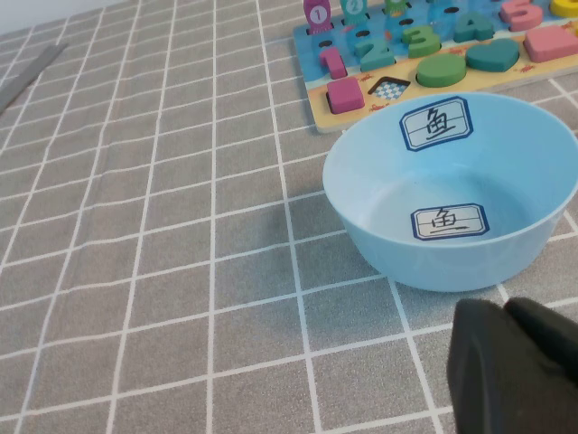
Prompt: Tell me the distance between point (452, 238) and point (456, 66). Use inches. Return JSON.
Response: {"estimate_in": 6.4}

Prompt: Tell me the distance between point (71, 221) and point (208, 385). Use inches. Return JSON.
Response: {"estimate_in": 7.4}

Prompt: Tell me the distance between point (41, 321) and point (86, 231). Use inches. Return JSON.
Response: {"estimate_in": 2.9}

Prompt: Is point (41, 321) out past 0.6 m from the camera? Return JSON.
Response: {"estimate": false}

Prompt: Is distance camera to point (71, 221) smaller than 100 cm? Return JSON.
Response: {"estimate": true}

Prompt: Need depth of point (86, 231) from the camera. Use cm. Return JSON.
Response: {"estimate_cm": 37.4}

